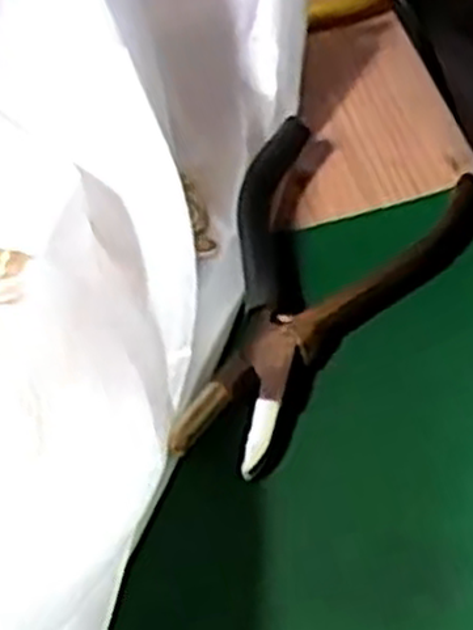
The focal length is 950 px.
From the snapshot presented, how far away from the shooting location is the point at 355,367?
0.301 meters

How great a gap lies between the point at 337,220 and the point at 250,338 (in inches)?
2.81

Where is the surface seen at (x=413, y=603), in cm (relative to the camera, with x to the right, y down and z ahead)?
(4.6, 7.5, 23.9)

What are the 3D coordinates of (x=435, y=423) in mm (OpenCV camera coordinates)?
(60, 32, 281)

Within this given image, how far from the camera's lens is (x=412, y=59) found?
0.399 metres

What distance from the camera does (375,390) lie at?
11.54 inches

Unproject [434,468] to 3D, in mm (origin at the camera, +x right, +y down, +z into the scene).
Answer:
(57, 44, 269)

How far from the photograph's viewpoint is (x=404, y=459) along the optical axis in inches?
10.79

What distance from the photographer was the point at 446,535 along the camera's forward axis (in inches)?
9.94

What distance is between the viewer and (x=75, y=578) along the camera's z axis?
234 mm

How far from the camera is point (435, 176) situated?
365 mm

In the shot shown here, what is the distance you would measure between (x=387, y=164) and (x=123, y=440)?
0.172 metres

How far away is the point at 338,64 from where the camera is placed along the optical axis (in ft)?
1.397

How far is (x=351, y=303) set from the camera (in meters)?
0.307
